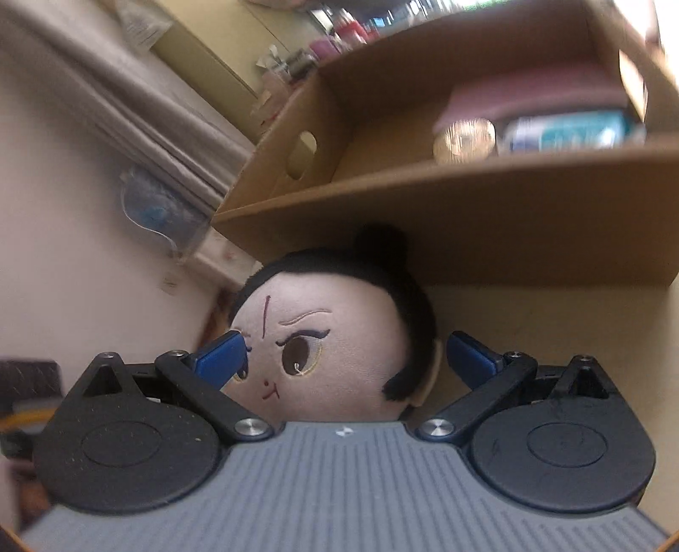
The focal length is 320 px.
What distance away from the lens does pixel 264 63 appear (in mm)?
1165

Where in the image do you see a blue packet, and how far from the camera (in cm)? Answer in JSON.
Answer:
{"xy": [569, 131], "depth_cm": 17.4}

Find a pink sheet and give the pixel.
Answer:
(530, 98)

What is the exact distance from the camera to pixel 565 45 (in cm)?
23.1

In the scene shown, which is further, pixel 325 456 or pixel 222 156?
pixel 222 156

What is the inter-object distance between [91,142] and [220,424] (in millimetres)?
1527

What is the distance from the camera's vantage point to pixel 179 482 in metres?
0.04

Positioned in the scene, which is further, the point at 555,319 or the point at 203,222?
the point at 203,222

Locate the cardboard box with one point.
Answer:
(467, 212)

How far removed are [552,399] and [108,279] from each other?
1549mm

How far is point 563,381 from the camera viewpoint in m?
0.07

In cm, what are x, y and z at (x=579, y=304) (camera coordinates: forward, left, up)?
(17.0, -16.0, -2.8)

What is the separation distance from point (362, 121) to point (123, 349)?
57.29 inches

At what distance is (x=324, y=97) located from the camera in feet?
1.34

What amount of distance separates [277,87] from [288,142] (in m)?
0.80

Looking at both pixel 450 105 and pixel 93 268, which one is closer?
pixel 450 105

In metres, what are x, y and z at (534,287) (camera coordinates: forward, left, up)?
(0.195, -0.135, -0.016)

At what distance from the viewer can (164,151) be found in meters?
0.99

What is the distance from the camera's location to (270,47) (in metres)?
1.17

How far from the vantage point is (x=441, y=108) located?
0.37 meters
